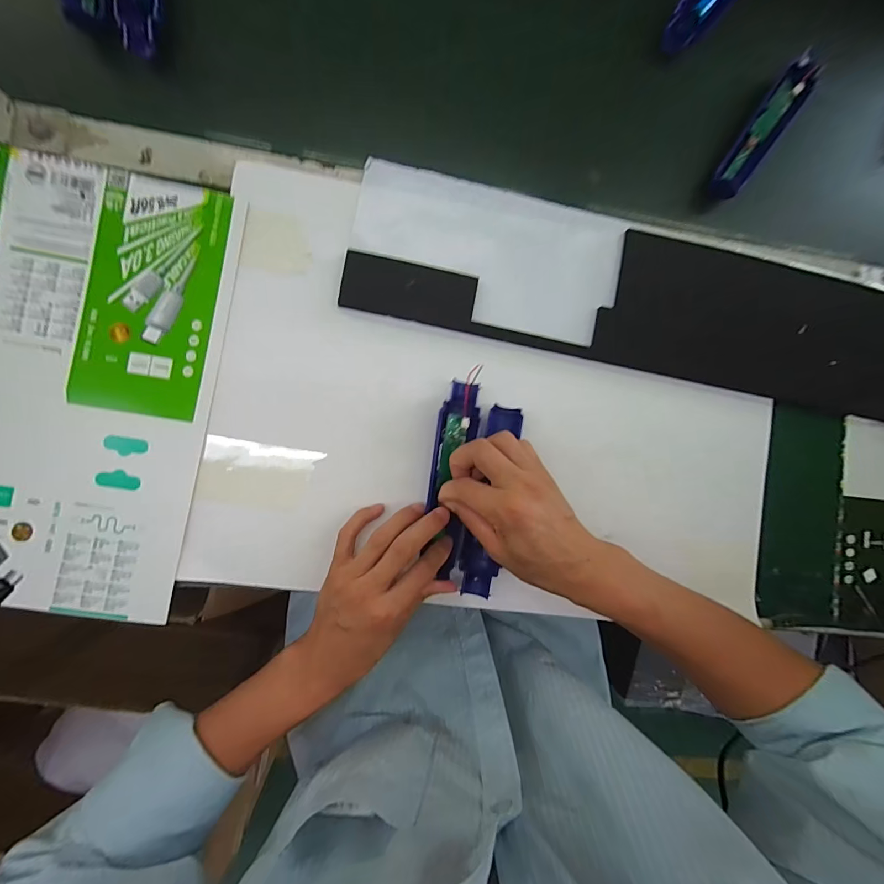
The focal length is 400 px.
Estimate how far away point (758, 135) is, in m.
0.398
